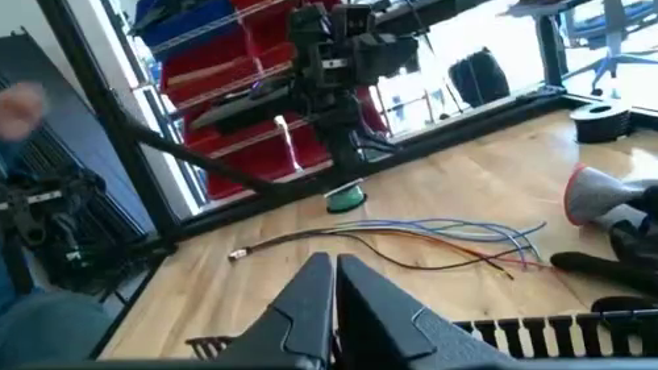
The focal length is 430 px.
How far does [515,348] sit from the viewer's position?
28.6 centimetres

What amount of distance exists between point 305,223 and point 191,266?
18.4cm

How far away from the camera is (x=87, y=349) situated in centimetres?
48.8

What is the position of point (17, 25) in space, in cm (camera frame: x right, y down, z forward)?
(-199.3, -102.2, 258.3)

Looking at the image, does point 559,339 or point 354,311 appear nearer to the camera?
point 354,311

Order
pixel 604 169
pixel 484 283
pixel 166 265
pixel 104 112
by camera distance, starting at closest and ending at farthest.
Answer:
1. pixel 484 283
2. pixel 604 169
3. pixel 166 265
4. pixel 104 112

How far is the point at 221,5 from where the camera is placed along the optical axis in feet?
7.114

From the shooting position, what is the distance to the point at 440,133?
0.752m

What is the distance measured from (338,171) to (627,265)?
1.603 feet

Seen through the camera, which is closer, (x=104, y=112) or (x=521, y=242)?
(x=521, y=242)

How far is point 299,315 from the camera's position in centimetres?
6.9

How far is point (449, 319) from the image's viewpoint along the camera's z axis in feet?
1.138

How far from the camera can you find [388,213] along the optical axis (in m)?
0.561

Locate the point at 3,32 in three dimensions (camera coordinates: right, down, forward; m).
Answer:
(-2.044, -0.961, 2.522)

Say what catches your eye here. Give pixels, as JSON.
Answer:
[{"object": "cables", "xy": [427, 241]}]

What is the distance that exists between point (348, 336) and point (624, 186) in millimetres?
375

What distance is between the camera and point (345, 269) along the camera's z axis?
0.092m

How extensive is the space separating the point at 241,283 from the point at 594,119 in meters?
0.485
